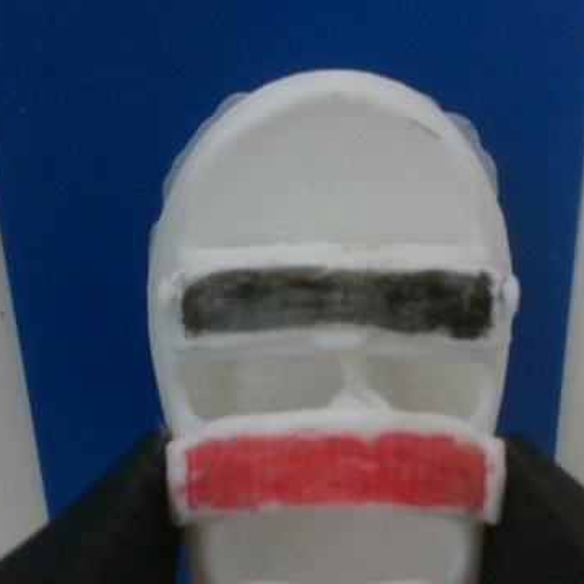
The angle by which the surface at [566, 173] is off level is 0°.
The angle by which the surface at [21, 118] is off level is 6°.
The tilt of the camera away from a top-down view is 22°.
